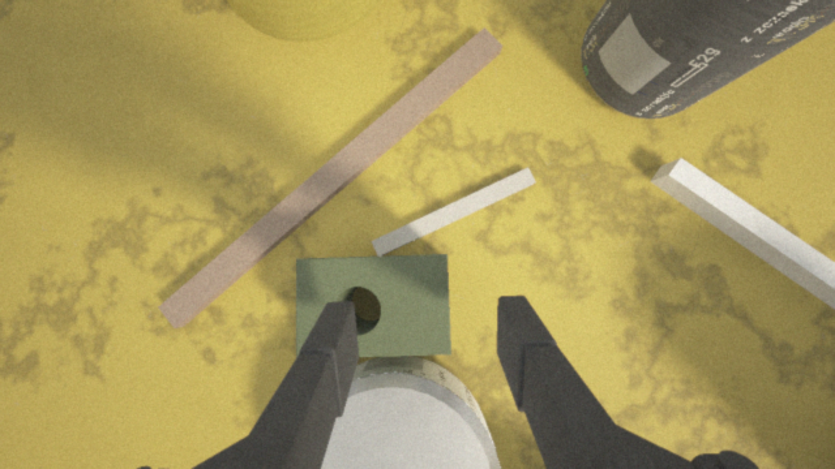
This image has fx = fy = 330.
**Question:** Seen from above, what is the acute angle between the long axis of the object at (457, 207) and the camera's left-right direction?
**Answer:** roughly 25 deg

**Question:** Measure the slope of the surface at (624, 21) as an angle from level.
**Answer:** roughly 90 deg

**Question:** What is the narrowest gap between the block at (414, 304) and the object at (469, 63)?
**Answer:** roughly 2.0 centimetres

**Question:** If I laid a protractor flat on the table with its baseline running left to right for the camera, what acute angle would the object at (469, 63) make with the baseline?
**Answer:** roughly 41 deg

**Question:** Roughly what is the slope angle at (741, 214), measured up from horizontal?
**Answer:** roughly 1 deg

